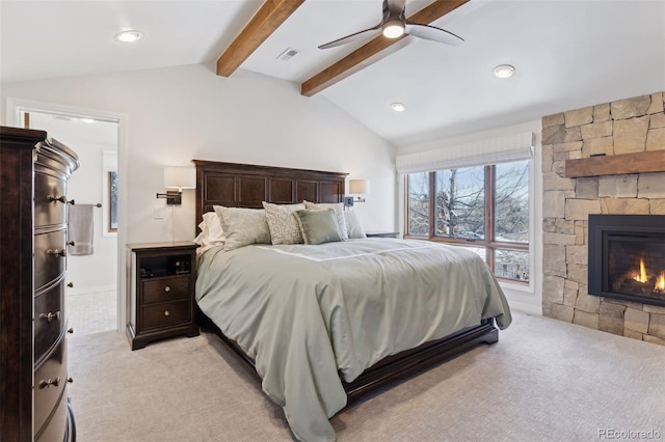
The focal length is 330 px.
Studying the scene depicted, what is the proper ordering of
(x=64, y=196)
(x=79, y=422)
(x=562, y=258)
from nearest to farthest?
(x=64, y=196)
(x=79, y=422)
(x=562, y=258)

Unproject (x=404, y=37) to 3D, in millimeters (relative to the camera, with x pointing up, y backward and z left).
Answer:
(1609, -2938, -634)

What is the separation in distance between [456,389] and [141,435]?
1867 millimetres

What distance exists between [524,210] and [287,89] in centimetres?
338

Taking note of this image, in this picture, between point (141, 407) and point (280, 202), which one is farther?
point (280, 202)

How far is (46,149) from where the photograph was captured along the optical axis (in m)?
1.11

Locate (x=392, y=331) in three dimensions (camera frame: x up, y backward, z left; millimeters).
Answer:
(-684, -2068, -369)

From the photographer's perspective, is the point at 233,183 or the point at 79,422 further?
the point at 233,183

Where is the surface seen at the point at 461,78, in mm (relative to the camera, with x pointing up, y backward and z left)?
(1543, -3615, -1397)

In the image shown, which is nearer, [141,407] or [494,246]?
[141,407]

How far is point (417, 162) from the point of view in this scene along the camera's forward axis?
5.16 metres

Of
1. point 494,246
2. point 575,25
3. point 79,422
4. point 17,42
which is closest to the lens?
point 79,422

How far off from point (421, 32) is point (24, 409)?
2.84 metres

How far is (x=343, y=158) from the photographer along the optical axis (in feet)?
16.4

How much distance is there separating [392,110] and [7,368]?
4482mm

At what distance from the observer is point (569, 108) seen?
354 centimetres

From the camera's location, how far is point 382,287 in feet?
6.84

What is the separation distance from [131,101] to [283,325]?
9.29 feet

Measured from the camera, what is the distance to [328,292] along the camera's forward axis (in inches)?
73.2

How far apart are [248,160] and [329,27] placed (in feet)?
5.75

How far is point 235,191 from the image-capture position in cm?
391

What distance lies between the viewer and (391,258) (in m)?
2.38

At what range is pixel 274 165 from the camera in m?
4.30
